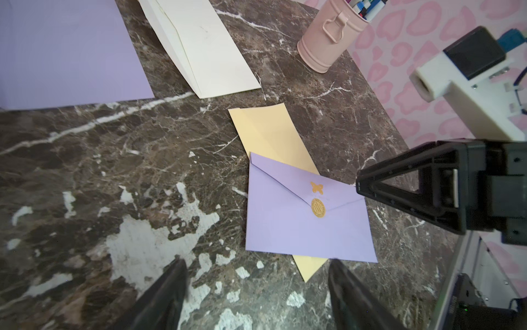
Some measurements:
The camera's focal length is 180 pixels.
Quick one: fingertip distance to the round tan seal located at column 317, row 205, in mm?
187 millimetres.
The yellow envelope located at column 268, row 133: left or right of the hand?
That's right.
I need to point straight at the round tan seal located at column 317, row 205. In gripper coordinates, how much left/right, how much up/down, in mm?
You'd move 85 millimetres to the right and 79 millimetres down.
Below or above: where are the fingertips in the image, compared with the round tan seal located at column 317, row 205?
The fingertips appear below the round tan seal located at column 317, row 205 in the image.
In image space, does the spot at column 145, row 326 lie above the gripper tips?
No.
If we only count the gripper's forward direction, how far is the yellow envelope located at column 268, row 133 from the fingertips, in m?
Estimated 0.200 metres.
